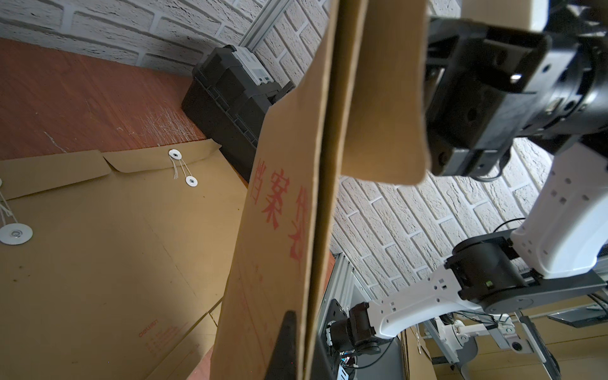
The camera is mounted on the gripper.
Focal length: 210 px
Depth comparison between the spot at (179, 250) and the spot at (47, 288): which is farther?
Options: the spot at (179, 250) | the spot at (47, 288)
the spot at (179, 250)
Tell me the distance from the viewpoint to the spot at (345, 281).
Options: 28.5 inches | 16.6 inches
28.5 inches
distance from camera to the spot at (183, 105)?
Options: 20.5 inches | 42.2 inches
20.5 inches
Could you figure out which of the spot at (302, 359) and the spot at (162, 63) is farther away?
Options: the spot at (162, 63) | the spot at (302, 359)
the spot at (162, 63)
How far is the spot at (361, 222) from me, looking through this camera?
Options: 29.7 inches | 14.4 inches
29.7 inches
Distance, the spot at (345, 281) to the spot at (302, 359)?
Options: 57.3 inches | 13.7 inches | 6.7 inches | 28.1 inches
28.1 inches
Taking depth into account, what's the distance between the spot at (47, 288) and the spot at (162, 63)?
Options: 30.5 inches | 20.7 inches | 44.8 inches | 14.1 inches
20.7 inches
